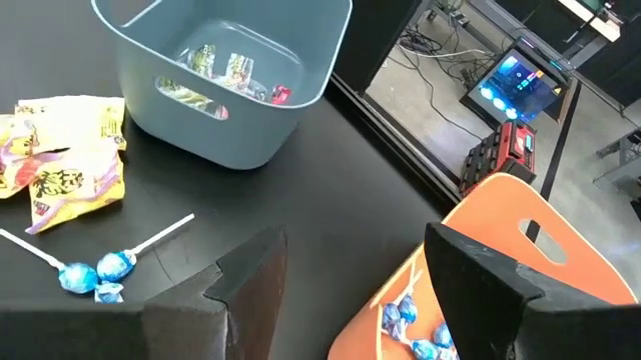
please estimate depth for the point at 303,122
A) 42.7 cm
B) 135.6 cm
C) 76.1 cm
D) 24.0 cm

A

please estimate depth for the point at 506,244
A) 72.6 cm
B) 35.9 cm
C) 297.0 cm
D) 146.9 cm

B

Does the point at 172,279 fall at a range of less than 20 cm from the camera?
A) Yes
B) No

B

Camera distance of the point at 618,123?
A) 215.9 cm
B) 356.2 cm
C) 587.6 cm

B

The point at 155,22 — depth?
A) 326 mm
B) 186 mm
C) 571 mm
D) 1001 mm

A

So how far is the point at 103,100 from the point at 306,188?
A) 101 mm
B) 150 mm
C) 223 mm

C

